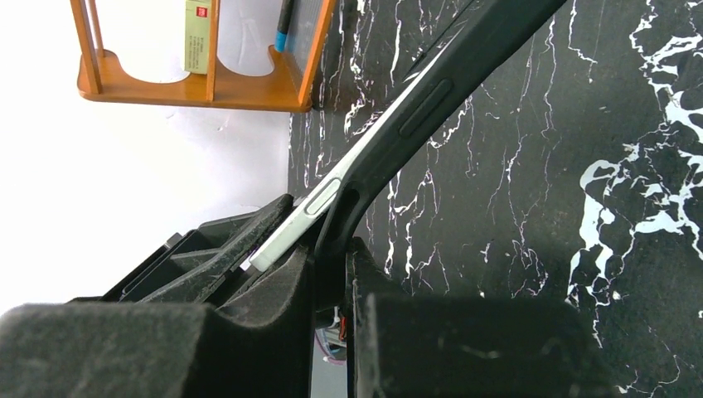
**Let me check the distance from the black phone case at (440, 82) to the spot at (671, 41).
Options: 14.6 centimeters | 3.3 centimeters | 1.5 centimeters | 6.9 centimeters**
14.6 centimeters

**In terms of distance from the camera, does the spot at (5, 125) exceed the black phone case at (440, 82)?
Options: Yes | No**
Yes

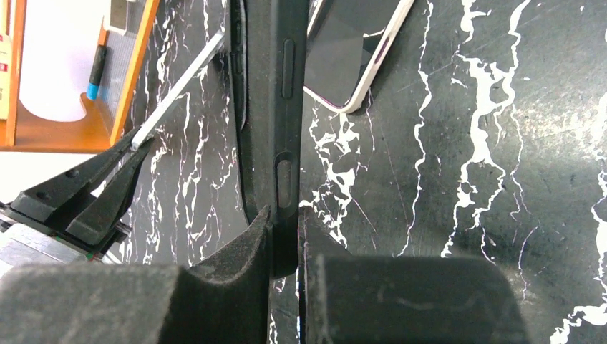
**Let me check the distance from the dark glassy slab at (351, 50) to the phone case at (276, 107).
Options: 7.5 centimeters | 15.5 centimeters**
15.5 centimeters

**In terms of distance from the camera, does the phone case at (276, 107) exceed the spot at (81, 105)?
Options: No | Yes**
No

